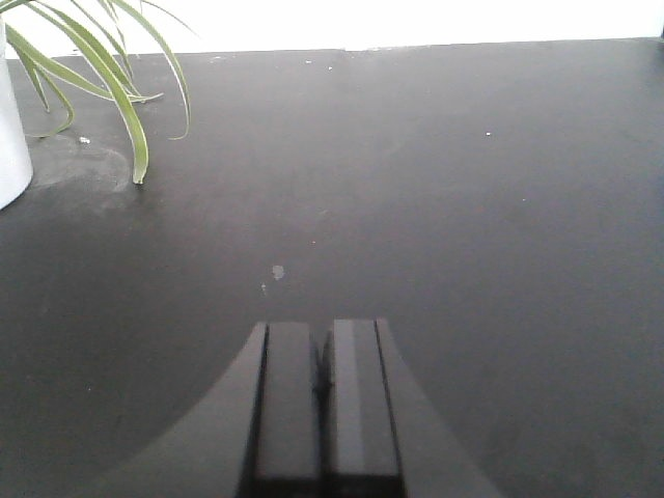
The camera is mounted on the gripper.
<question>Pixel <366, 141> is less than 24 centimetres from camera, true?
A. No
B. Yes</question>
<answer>A</answer>
